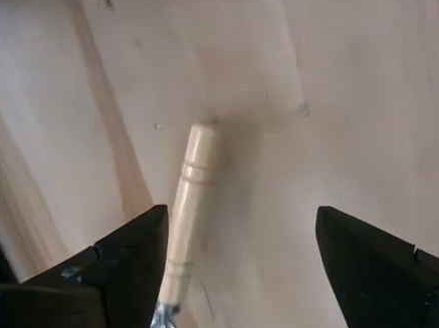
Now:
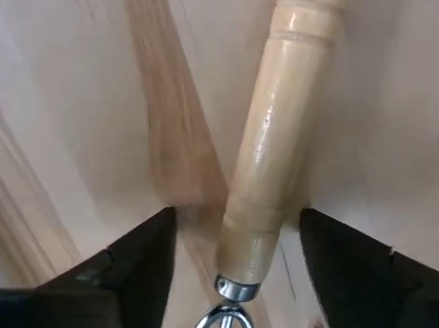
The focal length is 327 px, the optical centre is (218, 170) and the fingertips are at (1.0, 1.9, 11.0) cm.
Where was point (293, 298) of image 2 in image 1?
[212, 317]
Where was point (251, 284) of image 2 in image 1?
[174, 305]
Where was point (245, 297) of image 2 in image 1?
[172, 313]
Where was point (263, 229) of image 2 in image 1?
[179, 272]
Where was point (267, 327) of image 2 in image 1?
out of view
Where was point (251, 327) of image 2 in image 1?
out of view
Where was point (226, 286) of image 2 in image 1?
[160, 306]
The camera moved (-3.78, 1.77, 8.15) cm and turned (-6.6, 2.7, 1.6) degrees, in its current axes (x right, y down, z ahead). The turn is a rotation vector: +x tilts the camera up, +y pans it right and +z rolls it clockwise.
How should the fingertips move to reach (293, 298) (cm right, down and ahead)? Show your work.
Match in image 1: (212, 317)
Lens distortion: small
Corrected for the turn = (212, 317) rotated by (6.6, -2.7, -1.6) degrees = (201, 274)
Disparity in x = 201 − 293 = -92 px
Pixels from centre = 201 − 218 = -17 px
Depth = (focal length × move right − pixels from centre × move ahead) / disparity = (327 × (-3.78) − (-17) × 8.15) / (-92) = (-1236.06 − (-138.55)) / (-92) = -1097.51 / (-92) = 11.9 cm
Right of the camera = (x − centre x) × depth / focal length = (293 − 218) × 11.9 / 327 = 2.7 cm
Down from the camera = (y − centre y) × depth / focal length = (298 − 170) × 11.9 / 327 = 4.7 cm
From the fingertips = (right, down, depth) − fingertips = (2.7, 4.7, 11.9) − (1.0, 1.9, 11.0) = (1.7, 2.8, 0.9) cm
Would the fingertips close on that exact spot? no
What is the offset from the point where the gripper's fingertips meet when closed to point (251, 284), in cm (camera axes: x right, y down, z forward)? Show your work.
Match in image 1: (174, 305)
Lens distortion: small
Corrected for the turn = (174, 305) rotated by (6.6, -2.7, -1.6) degrees = (163, 265)
Disparity in x = 163 − 251 = -88 px
Pixels from centre = 163 − 218 = -55 px
Depth = (focal length × move right − pixels from centre × move ahead) / disparity = (327 × (-3.78) − (-55) × 8.15) / (-88) = (-1236.06 − (-448.25)) / (-88) = -787.81 / (-88) = 9.0 cm
Right of the camera = (x − centre x) × depth / focal length = (251 − 218) × 9.0 / 327 = 0.9 cm
Down from the camera = (y − centre y) × depth / focal length = (284 − 170) × 9.0 / 327 = 3.1 cm
From the fingertips = (right, down, depth) − fingertips = (0.9, 3.1, 9.0) − (1.0, 1.9, 11.0) = (-0.1, 1.2, -2.0) cm
Would the fingertips close on that exact spot? yes
